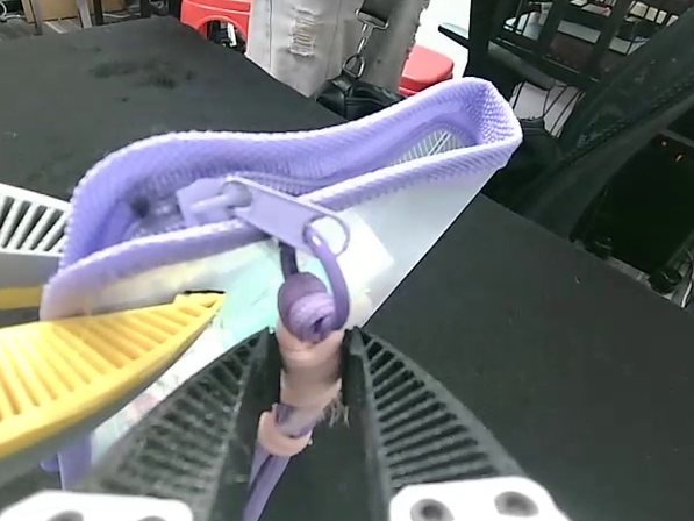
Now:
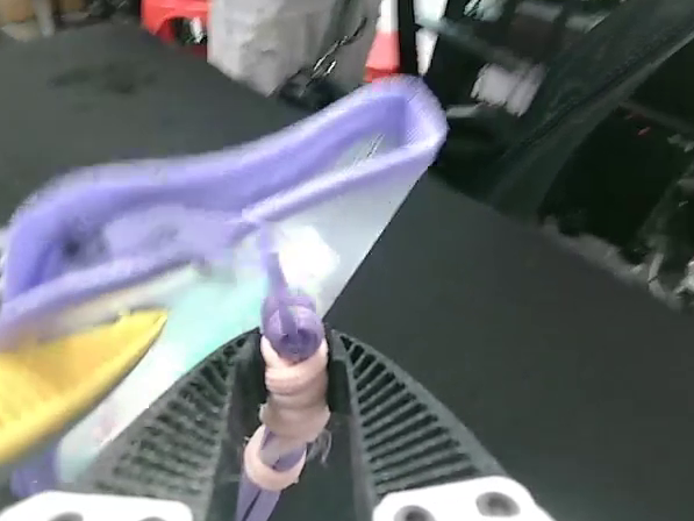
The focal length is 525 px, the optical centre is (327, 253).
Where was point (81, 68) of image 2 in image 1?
[126, 59]
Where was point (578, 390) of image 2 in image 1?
[624, 418]
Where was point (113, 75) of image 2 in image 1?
[157, 68]
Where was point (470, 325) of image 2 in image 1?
[511, 342]
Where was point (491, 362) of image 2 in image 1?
[533, 382]
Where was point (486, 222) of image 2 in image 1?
[529, 237]
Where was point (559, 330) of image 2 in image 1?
[605, 354]
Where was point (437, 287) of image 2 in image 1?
[478, 301]
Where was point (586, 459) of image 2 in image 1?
[632, 492]
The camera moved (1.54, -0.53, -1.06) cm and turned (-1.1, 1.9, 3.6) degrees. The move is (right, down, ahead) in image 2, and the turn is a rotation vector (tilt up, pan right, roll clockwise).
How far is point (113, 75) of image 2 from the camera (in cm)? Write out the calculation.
In image 1: (157, 68)
Lens distortion: small
Without the rotation = (157, 68) rotated by (1.1, -1.9, -3.6) degrees = (124, 66)
Disparity in x = 124 − 113 = 11 px
Pixels from centre = 124 − 327 = -203 px
Depth = (focal length × move right − pixels from centre × move ahead) / disparity = (525 × 1.54 − (-203) × (-1.06)) / 11 = (808.5 − 215.18) / 11 = 593.32 / 11 = 53.9 cm
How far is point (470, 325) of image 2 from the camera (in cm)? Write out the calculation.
In image 1: (511, 342)
Lens distortion: small
Without the rotation = (511, 342) rotated by (1.1, -1.9, -3.6) degrees = (496, 320)
Disparity in x = 496 − 470 = 26 px
Pixels from centre = 496 − 327 = 169 px
Depth = (focal length × move right − pixels from centre × move ahead) / disparity = (525 × 1.54 − 169 × (-1.06)) / 26 = (808.5 − (-179.14)) / 26 = 987.64 / 26 = 38.0 cm
